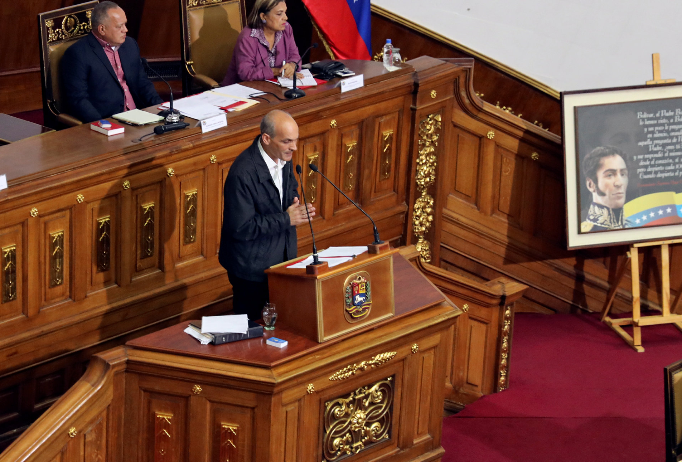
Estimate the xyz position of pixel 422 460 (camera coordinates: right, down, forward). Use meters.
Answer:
(0.35, 0.99, 13.44)

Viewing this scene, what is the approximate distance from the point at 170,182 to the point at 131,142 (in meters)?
0.29

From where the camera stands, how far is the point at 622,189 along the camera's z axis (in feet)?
53.9

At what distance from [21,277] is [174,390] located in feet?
3.40

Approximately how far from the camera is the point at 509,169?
54.9 feet

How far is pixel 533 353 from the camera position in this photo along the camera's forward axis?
16280 millimetres

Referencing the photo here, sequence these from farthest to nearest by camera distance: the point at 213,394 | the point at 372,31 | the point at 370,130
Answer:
the point at 372,31 > the point at 370,130 > the point at 213,394

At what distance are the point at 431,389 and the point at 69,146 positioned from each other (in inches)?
73.8

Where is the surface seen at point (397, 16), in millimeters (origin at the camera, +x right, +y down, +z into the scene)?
(364, -1392, 20337)

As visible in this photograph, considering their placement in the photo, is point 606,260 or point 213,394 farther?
point 606,260

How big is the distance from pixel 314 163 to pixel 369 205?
826 mm

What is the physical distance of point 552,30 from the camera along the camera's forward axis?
63.5 ft

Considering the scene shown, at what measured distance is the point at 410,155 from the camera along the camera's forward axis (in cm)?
1610

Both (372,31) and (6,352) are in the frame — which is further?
(372,31)

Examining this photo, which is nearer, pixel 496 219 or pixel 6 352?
pixel 6 352

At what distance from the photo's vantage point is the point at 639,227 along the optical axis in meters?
16.5

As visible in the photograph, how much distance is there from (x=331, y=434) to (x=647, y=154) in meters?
4.25

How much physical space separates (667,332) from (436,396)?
12.5ft

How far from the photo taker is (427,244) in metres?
16.6

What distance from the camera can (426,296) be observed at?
518 inches

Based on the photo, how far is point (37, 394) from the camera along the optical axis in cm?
1333

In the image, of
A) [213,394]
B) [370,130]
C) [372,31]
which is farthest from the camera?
[372,31]

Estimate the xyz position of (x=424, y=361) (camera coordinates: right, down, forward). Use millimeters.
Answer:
(353, 552, 13198)
